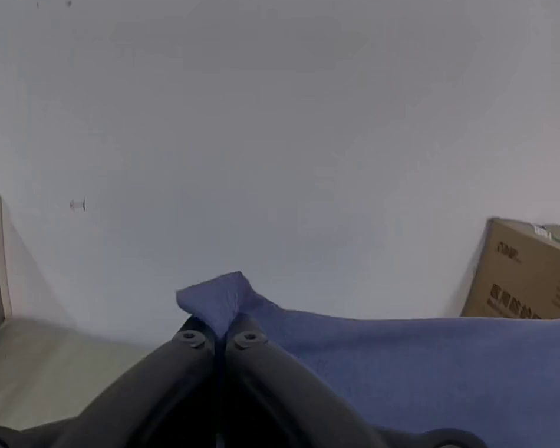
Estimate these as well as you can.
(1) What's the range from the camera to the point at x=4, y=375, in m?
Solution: Approximately 0.594 m.
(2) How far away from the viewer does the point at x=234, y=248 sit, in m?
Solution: Maybe 0.887 m.
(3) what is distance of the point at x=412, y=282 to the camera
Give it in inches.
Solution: That's 39.6 in.
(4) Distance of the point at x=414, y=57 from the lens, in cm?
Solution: 80.3 cm from the camera.
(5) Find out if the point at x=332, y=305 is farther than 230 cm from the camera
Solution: no
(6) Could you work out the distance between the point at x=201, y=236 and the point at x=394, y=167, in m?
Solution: Just about 0.556 m.
